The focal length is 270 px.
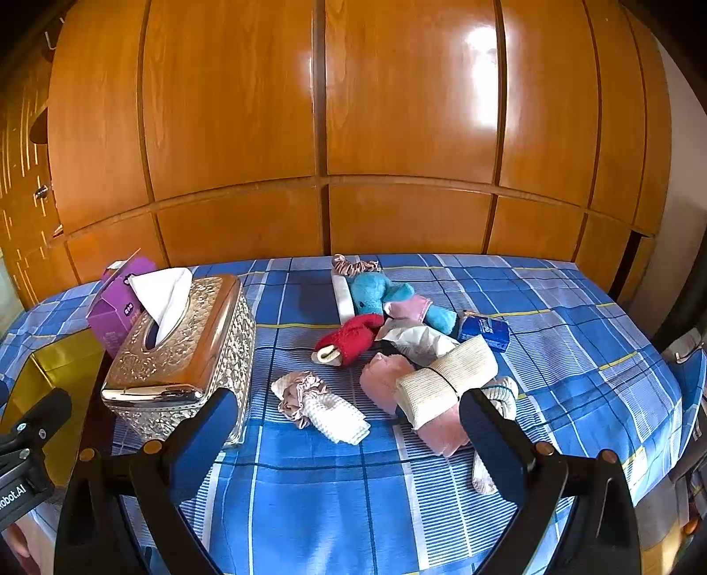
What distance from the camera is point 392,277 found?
488 millimetres

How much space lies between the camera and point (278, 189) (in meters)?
0.487

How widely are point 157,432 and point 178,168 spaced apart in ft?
1.632

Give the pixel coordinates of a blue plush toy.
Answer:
(376,295)

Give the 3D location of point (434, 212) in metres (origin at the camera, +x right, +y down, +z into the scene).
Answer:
(0.188, -0.210, 0.547)

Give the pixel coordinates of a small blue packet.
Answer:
(484, 330)

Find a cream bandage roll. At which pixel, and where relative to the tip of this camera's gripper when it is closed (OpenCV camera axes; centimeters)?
(446, 381), offset (8.8, 2.9, 9.8)

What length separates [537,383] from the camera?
0.282 meters

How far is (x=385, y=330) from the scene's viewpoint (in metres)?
0.319

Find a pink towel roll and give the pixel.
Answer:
[389, 383]

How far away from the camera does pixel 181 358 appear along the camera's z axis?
17.7cm

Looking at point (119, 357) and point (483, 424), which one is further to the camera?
point (119, 357)

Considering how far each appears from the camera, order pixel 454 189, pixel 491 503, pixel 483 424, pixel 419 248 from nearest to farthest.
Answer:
pixel 483 424 < pixel 491 503 < pixel 454 189 < pixel 419 248

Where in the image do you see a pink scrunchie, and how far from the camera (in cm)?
(293, 404), 23.5 cm

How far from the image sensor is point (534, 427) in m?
0.230

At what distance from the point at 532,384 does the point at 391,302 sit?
0.223 metres

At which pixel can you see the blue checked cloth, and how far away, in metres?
(309, 496), 0.187 metres

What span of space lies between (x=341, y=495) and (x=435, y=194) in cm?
55.5

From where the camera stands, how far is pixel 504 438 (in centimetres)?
6.7

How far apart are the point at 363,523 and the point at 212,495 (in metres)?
0.132

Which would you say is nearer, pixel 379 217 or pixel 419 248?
pixel 379 217

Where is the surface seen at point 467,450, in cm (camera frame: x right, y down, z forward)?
(11.6, 13.8, 21.9)

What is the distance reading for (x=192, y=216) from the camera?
489mm
